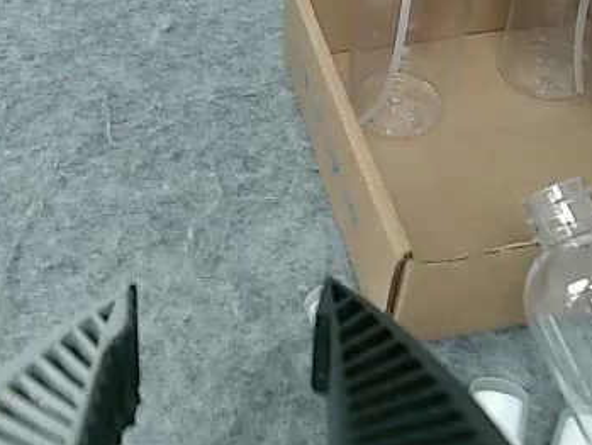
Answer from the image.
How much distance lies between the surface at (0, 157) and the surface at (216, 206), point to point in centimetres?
9.4
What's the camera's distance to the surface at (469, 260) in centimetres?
23.2
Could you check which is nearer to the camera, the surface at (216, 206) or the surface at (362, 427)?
surface at (362, 427)
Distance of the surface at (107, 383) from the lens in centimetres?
10.7
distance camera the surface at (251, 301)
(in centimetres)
26.5
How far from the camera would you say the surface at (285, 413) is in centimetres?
24.2
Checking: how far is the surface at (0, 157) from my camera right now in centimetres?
30.5
